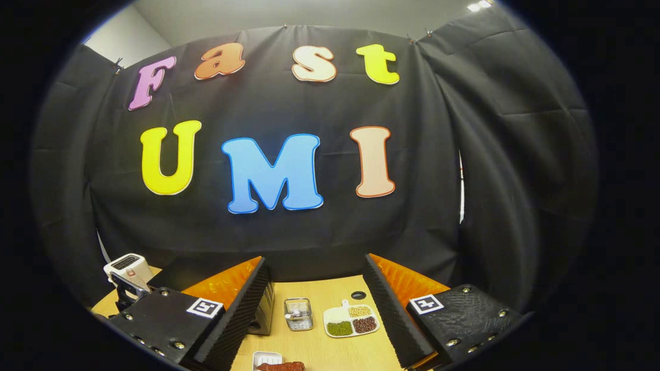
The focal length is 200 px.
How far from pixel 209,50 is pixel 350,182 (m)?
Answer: 0.897
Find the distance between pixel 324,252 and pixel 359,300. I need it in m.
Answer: 0.247
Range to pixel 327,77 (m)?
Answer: 0.638
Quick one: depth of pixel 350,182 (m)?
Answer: 0.681
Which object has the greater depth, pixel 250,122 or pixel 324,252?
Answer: pixel 324,252
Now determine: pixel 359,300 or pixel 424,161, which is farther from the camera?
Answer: pixel 424,161
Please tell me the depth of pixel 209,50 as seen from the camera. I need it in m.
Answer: 0.496
